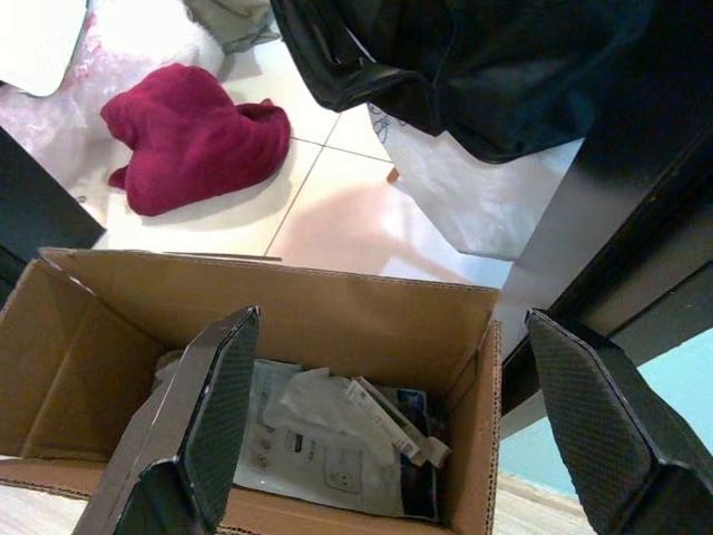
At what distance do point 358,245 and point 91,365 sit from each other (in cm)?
53.5

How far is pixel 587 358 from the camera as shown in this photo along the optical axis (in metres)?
0.085

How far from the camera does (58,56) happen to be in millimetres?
870

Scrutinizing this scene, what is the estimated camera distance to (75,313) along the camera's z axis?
467 mm

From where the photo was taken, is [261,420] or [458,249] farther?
[458,249]

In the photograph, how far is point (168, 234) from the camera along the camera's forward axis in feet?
3.102

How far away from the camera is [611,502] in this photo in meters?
0.075

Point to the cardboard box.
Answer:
(335, 323)

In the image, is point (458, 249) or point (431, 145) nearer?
point (431, 145)

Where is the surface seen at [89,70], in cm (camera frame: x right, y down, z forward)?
(-53.6, -38.8, 88.9)

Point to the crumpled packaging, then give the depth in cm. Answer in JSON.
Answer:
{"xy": [324, 428], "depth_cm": 59.5}

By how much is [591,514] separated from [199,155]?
92.3 cm

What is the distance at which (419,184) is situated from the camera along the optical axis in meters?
0.678

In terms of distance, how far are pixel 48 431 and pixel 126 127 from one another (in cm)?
65.5

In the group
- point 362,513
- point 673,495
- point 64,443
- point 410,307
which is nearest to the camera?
point 673,495

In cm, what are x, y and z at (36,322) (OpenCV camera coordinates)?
(-30.4, 5.5, 42.2)

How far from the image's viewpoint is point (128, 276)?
44.6cm

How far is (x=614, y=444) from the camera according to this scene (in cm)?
7.5

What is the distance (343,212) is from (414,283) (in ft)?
1.953
